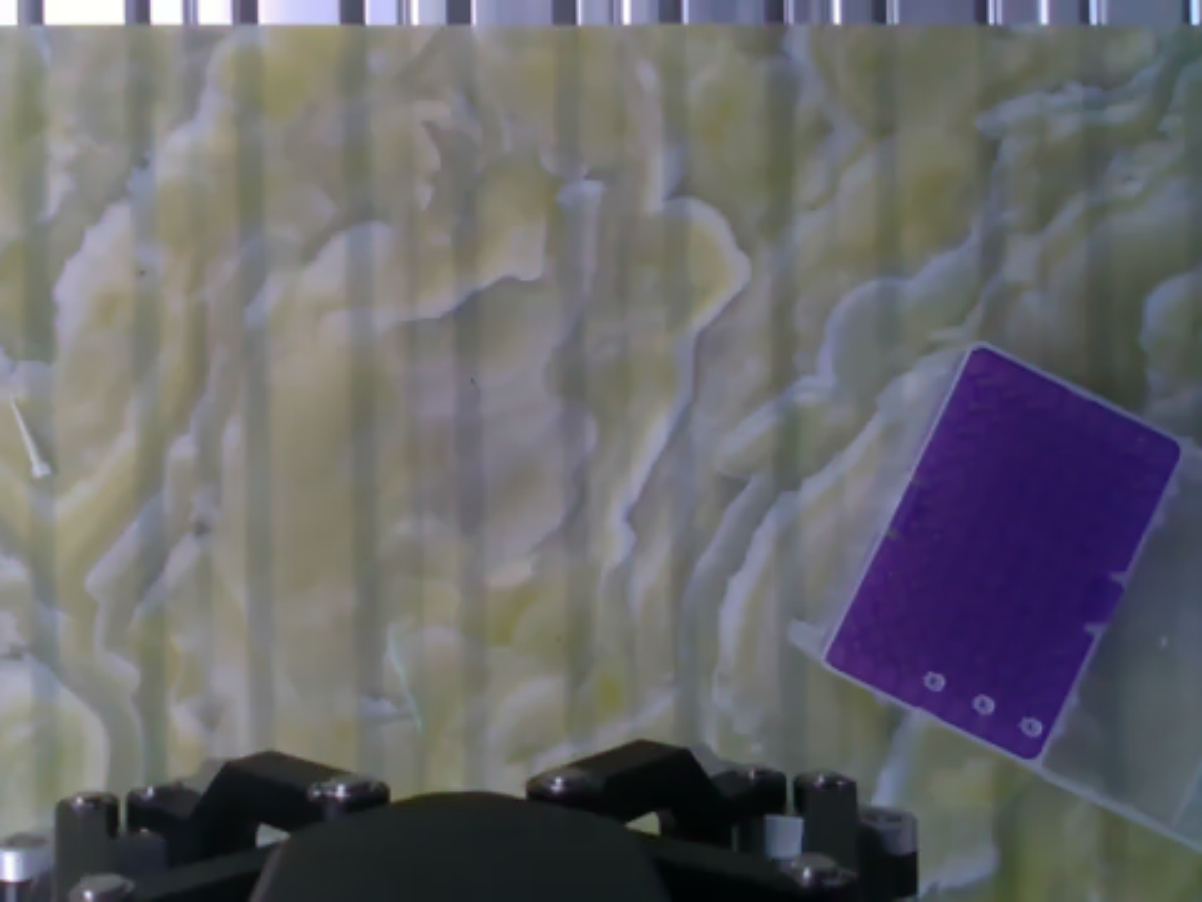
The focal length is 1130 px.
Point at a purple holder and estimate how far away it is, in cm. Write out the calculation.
Position in the image: (985, 600)
Opposite edges: (930, 713), (1083, 395)
Apparent size = √((1083 − 930)² + (713 − 395)²) = 353 px
True size ≈ 11.8 cm
Distance from the camera = focal length × true size ÷ apparent size = 1130 × 11.8 ÷ 353 = 37.8 cm
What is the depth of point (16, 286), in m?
0.423
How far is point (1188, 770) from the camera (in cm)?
43.2
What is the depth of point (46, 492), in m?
0.423
